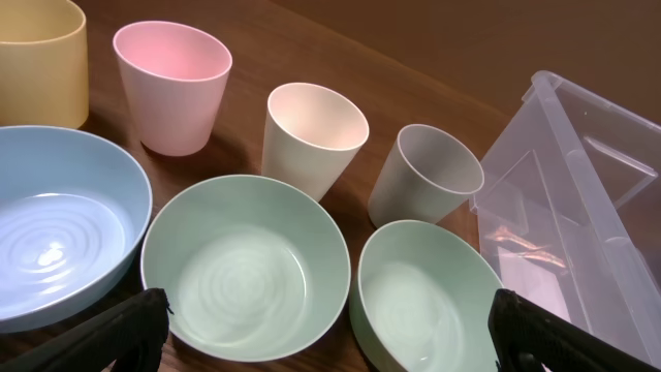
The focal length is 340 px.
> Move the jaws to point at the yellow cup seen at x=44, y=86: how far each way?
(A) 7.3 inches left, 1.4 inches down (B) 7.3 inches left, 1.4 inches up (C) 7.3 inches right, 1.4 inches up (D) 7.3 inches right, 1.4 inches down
B
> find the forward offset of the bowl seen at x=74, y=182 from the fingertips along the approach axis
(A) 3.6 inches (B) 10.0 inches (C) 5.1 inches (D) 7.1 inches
C
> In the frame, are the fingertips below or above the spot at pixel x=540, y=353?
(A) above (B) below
A
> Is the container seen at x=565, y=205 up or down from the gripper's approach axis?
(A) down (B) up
A
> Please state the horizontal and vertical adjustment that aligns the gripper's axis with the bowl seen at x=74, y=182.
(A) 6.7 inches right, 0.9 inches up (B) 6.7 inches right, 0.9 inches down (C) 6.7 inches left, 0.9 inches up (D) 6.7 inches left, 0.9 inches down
D
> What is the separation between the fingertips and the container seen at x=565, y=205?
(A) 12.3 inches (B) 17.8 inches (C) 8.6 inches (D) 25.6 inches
C
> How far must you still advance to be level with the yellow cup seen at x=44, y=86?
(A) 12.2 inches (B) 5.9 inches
B
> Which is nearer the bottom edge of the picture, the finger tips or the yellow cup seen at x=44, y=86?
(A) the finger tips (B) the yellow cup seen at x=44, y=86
A
